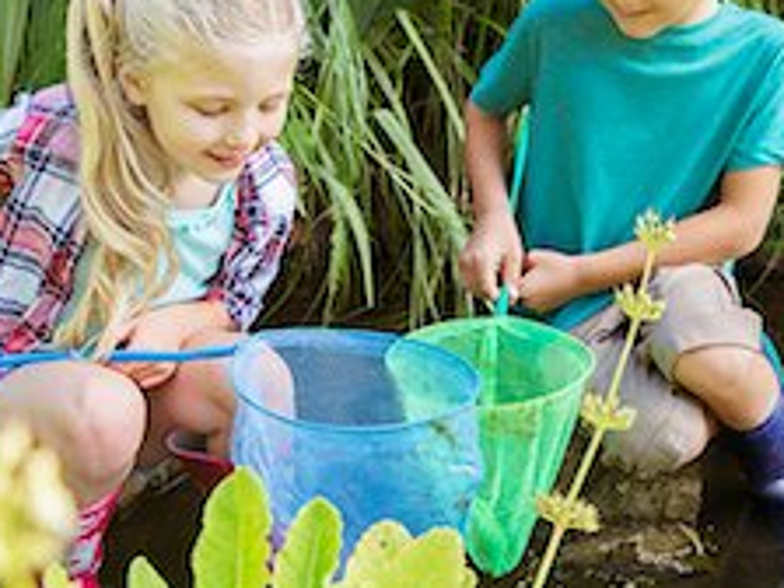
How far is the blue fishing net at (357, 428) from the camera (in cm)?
161.8
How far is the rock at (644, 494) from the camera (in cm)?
211.3
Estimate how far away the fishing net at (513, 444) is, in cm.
179.2
